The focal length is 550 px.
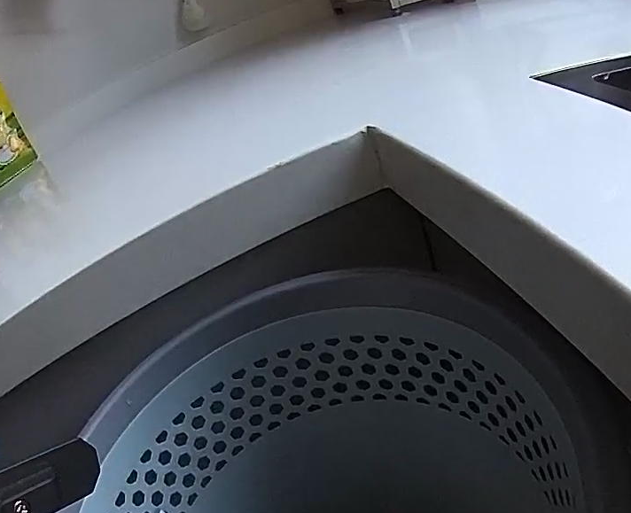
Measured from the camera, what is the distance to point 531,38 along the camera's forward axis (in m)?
0.361

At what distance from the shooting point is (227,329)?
0.976 ft

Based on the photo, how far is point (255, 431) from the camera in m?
0.327

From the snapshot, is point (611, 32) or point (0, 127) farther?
point (0, 127)

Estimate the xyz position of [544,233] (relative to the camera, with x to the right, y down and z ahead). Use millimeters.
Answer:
(67, -9, 153)

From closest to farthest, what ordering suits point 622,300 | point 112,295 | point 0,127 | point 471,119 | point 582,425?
point 622,300 → point 582,425 → point 471,119 → point 112,295 → point 0,127

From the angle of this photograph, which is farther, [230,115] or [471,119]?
[230,115]

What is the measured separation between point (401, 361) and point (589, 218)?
0.163 metres

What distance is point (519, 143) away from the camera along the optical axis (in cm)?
20.8

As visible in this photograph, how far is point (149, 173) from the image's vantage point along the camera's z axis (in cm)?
35.8

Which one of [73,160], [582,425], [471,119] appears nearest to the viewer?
[582,425]

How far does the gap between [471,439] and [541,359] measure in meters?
0.112

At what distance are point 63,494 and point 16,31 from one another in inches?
30.39

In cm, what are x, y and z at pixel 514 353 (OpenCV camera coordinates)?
(8.5, 3.9, 21.9)

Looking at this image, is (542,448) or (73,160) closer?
(542,448)

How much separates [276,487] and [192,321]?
0.134 m

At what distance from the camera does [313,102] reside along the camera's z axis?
35.4cm

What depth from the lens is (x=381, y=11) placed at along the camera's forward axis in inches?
26.33

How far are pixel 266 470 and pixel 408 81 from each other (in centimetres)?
26.6

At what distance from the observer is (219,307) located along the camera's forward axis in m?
0.302

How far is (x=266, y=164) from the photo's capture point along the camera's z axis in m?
0.277

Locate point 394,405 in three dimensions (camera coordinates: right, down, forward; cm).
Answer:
(4.7, 8.8, 31.4)

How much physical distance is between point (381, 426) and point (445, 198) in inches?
6.68
